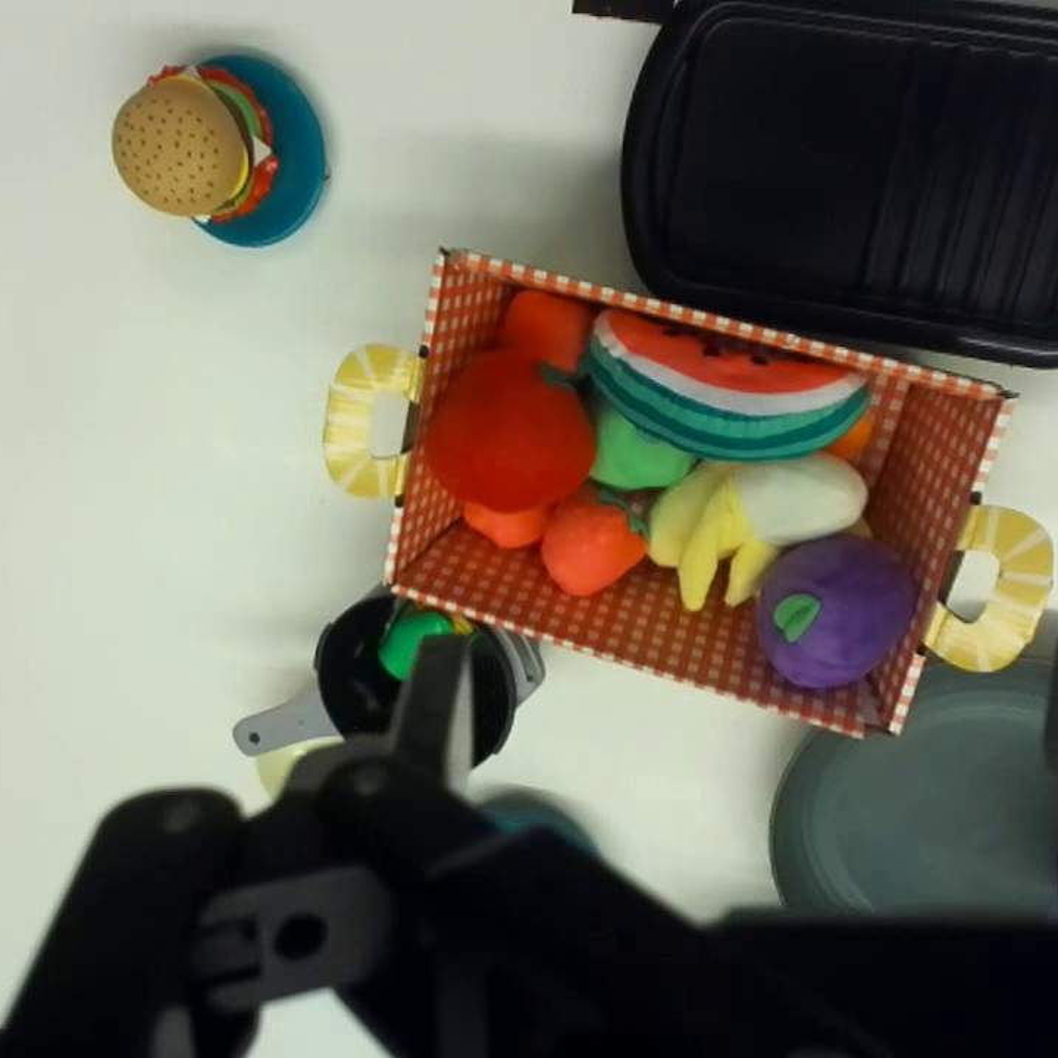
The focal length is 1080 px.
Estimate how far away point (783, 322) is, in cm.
55.7
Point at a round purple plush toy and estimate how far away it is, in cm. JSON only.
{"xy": [835, 610], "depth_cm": 49.8}
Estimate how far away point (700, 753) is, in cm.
68.0
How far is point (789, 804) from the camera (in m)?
0.660
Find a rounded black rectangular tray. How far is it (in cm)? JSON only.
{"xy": [778, 163], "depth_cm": 54.2}
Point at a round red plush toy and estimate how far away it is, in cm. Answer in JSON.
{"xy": [512, 431], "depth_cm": 49.9}
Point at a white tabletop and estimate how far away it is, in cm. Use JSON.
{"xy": [87, 634], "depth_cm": 74.7}
